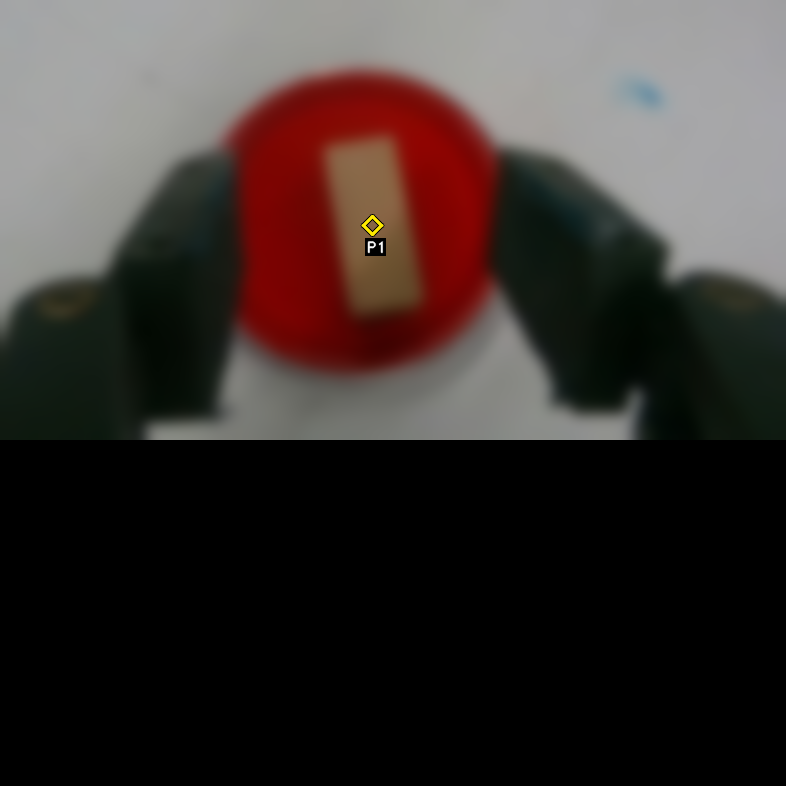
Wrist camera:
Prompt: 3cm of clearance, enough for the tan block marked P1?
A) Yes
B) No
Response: A

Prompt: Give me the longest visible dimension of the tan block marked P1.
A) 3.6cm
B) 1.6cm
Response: A

